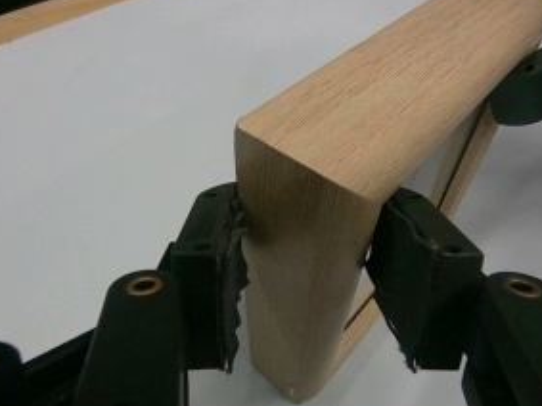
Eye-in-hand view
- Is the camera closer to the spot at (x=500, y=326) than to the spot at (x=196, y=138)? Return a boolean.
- True
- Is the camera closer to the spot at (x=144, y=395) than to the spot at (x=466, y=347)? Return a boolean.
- True
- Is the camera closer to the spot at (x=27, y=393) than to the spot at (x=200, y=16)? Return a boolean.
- True
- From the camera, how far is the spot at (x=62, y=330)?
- 18 cm
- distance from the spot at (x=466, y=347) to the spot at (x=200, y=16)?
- 37 cm
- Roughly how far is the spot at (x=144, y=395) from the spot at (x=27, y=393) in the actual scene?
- 2 cm
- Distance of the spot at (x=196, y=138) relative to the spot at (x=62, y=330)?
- 13 cm
